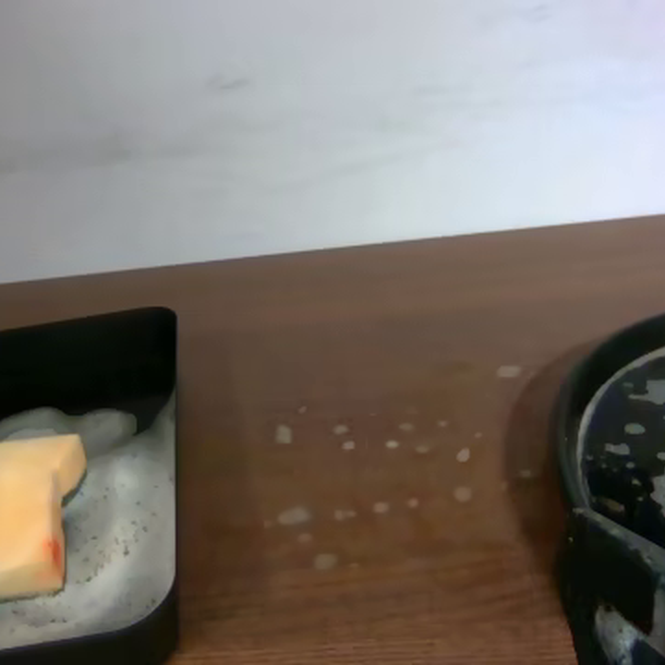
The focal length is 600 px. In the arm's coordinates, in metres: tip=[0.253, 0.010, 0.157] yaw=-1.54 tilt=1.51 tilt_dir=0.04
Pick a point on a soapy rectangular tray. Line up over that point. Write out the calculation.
Soapy rectangular tray: pixel (72, 346)
Where the gripper would land: below the image
Offset right in the image ≈ -0.160 m
Offset up in the image ≈ 0.317 m
Image right, in the arm's axes = (cos(yaw), sin(yaw)) = (cos(-1.54), sin(-1.54)) = (0.031, -1.000)
Image up, in the arm's axes = (-sin(yaw), cos(yaw)) = (1.000, 0.031)
Move = offset right * image right + offset up * image up = -0.160 * (0.031, -1.000) + 0.317 * (1.000, 0.031) = (0.312, 0.170) m
Target = tip + move = (0.253, 0.010) + (0.312, 0.170) = (0.565, 0.180) m
Length of the move = sqrt(0.312^2 + 0.170^2) = 0.355 m
Already lined up (within 0.02 m)? 0.355 >= 0.02, so no
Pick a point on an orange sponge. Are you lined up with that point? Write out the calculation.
Orange sponge: pixel (19, 514)
Where the gripper would land: below the image
Offset right in the image ≈ -0.136 m
Offset up in the image ≈ 0.143 m
Image right, in the arm's axes = (cos(yaw), sin(yaw)) = (cos(-1.54), sin(-1.54)) = (0.031, -1.000)
Image up, in the arm's axes = (-sin(yaw), cos(yaw)) = (1.000, 0.031)
Move = offset right * image right + offset up * image up = -0.136 * (0.031, -1.000) + 0.143 * (1.000, 0.031) = (0.139, 0.140) m
Target = tip + move = (0.253, 0.010) + (0.139, 0.140) = (0.392, 0.150) m
Length of the move = sqrt(0.139^2 + 0.140^2) = 0.197 m
Lined up (within 0.02 m)? 0.197 >= 0.02, so no
